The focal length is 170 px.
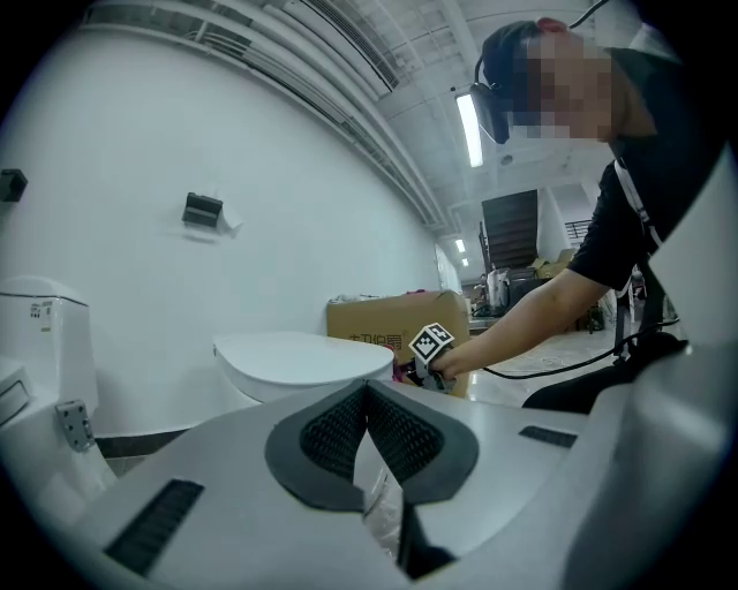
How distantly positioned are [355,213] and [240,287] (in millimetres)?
1240

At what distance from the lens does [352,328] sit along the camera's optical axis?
1003 millimetres

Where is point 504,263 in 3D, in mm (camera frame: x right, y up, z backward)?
(3483, 799, -3653)

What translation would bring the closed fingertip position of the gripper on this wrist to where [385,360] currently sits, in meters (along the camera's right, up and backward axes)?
(0.031, -0.070, -0.208)

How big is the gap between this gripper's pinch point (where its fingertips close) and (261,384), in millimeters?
220

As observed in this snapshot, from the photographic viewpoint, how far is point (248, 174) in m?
0.78

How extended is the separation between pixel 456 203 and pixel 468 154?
1251mm

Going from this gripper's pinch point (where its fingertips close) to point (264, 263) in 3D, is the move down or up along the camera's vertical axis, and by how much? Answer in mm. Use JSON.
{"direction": "up", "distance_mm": 226}

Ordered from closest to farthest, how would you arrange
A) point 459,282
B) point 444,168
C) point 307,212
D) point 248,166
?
1. point 248,166
2. point 307,212
3. point 444,168
4. point 459,282

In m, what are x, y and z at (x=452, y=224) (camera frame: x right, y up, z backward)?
(2.054, 1.674, -3.685)

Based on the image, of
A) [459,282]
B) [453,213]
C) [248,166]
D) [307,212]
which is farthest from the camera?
[459,282]

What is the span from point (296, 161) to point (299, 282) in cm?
92.9

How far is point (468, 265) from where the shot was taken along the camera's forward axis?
5266 millimetres

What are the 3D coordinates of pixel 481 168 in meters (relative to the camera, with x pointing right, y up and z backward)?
(1.927, 2.101, -2.198)

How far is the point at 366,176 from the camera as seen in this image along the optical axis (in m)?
1.84

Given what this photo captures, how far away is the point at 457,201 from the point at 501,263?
208.3cm

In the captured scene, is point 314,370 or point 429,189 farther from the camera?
point 429,189

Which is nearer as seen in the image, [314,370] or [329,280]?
[314,370]

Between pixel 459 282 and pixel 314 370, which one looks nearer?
pixel 314 370

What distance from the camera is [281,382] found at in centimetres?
21.8

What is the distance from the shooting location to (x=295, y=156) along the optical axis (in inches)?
41.64

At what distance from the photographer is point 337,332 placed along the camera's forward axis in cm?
108.4

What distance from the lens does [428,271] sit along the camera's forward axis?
3355mm

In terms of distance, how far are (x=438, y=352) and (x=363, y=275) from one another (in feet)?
4.10

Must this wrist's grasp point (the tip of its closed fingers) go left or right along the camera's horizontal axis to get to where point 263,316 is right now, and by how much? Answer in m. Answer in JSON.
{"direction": "left", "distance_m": 0.533}

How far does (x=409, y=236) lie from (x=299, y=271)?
221.1 centimetres

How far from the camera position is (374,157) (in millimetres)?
1883
